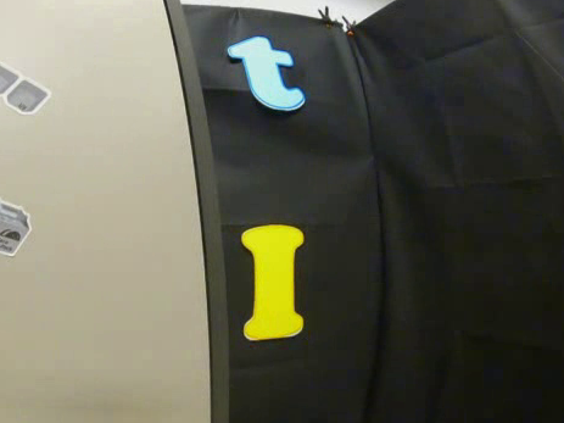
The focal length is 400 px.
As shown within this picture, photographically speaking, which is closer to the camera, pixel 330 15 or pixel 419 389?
pixel 419 389

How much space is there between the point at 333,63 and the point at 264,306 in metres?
0.885

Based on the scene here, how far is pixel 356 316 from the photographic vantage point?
44.20 inches

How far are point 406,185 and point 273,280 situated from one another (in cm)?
49.2

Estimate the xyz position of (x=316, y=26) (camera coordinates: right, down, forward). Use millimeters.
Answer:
(193, -721, 1228)

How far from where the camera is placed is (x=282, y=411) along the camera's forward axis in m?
1.025

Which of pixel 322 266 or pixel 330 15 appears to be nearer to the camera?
pixel 322 266

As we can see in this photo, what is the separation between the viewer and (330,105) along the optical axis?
1.169 m

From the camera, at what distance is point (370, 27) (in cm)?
117.1

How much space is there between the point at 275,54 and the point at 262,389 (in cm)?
112.0

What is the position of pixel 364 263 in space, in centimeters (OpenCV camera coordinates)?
(25.5, 16.2, 114.4)

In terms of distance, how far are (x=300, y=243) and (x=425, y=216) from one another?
1.217ft

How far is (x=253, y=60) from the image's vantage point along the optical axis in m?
1.105

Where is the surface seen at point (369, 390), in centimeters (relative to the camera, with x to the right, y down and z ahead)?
(33.0, 59.9, 110.6)

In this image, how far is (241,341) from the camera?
1004mm

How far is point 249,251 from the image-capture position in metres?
1.035

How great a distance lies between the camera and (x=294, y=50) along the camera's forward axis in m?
1.168

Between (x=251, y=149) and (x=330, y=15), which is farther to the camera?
(x=330, y=15)

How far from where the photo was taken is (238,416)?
3.213 ft

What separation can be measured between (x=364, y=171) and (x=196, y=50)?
2.046ft

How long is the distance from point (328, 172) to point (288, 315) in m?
0.467
